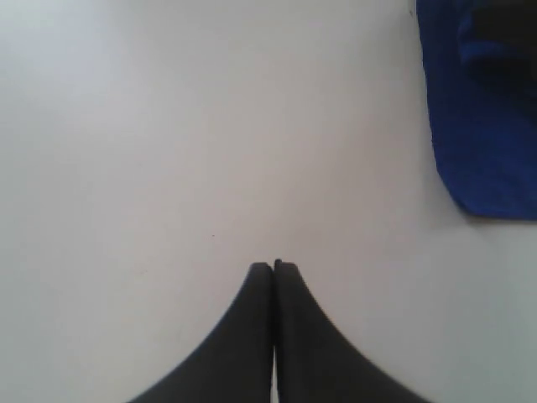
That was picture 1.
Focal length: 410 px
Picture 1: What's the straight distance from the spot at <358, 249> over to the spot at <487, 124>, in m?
0.154
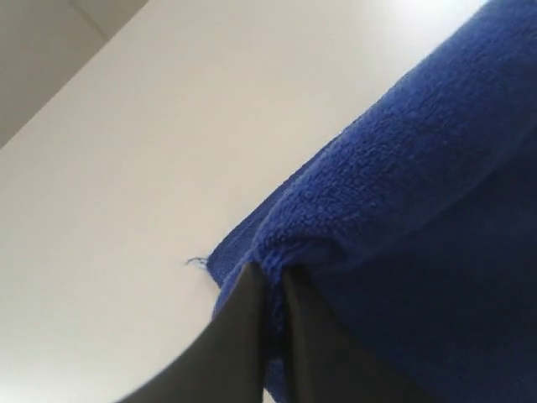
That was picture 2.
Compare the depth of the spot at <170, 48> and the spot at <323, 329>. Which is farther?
spot at <170, 48>
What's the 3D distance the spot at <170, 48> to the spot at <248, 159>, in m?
0.165
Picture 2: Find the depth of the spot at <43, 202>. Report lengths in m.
0.350
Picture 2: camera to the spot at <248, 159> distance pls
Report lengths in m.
0.286
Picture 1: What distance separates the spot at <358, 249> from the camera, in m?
0.304
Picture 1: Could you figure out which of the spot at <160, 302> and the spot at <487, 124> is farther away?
spot at <487, 124>
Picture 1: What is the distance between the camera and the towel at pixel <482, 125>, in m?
0.339
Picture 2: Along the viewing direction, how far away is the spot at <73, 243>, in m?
0.314
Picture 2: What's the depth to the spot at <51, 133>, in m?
0.393
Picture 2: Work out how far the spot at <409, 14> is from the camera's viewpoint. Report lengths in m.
0.290
